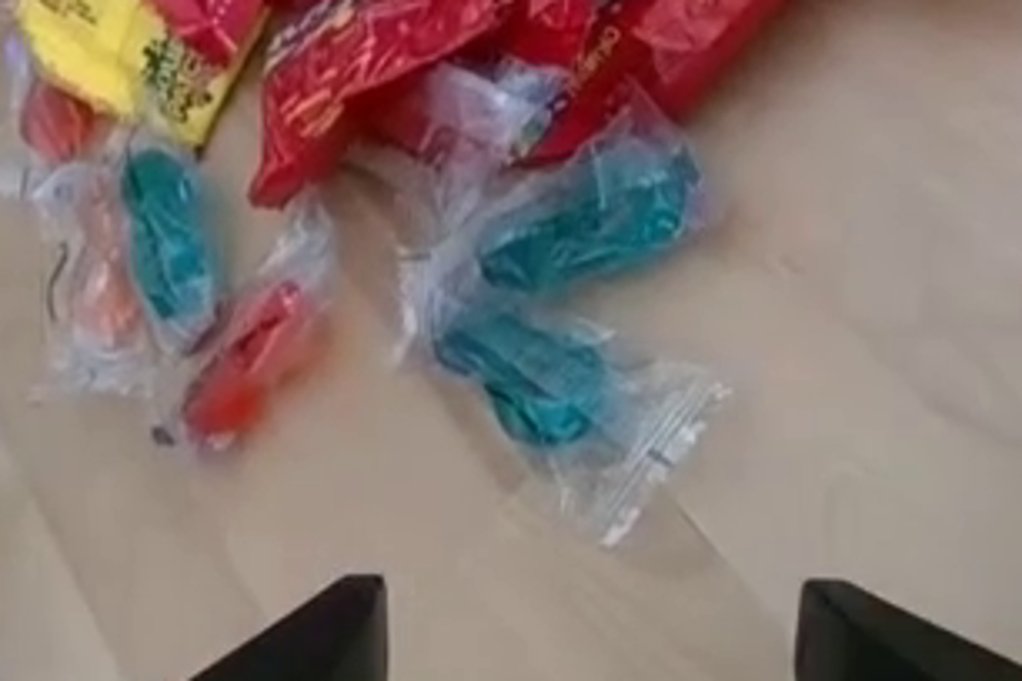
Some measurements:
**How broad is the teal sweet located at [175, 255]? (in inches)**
0.8 in

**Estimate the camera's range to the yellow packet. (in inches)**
11.8 in

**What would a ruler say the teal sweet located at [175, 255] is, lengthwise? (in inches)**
2.1 in

